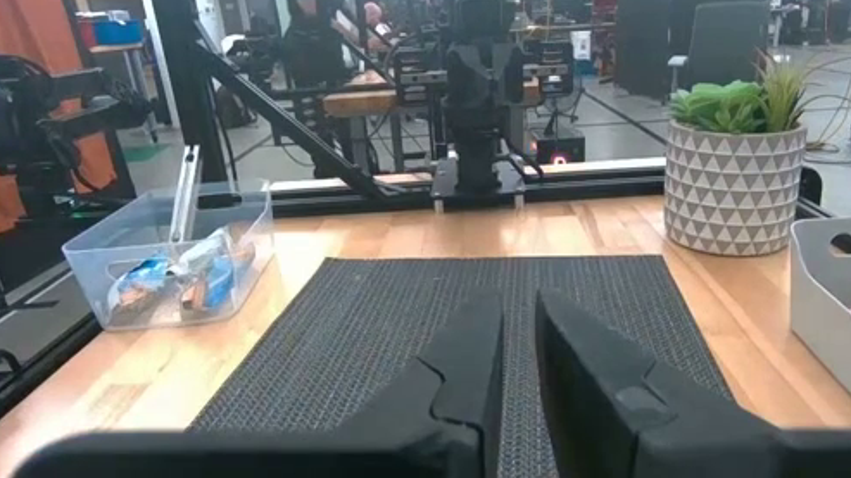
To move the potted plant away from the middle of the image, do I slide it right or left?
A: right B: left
A

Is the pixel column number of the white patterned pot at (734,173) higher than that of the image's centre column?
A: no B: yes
B

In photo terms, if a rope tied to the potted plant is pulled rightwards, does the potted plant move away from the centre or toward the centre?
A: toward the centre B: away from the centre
B

